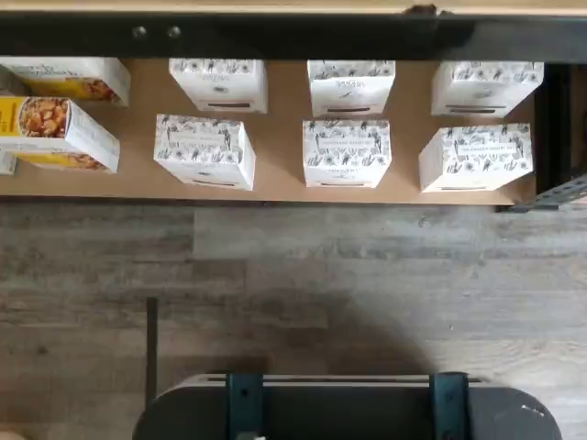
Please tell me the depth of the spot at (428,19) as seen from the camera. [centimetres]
31.8
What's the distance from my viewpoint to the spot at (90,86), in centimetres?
89.4
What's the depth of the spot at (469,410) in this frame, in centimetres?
62.1
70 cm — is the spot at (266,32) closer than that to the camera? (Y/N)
Y
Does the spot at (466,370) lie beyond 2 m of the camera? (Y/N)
N
